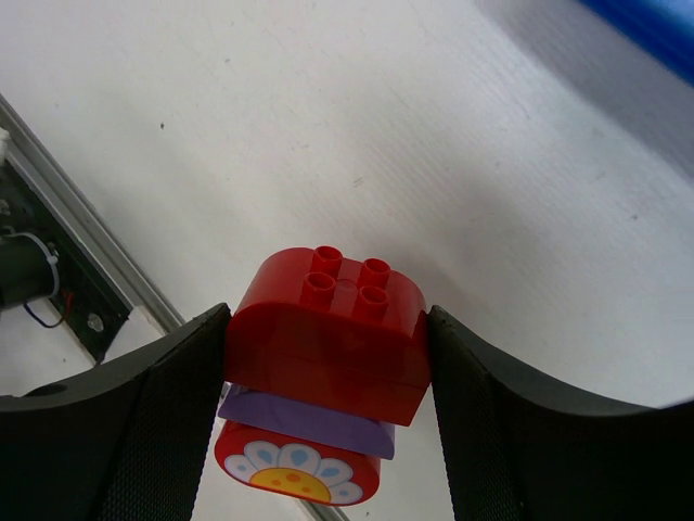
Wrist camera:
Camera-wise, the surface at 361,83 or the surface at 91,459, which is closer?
the surface at 91,459
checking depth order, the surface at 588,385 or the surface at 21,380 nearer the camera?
the surface at 588,385
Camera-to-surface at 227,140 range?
28.1 centimetres
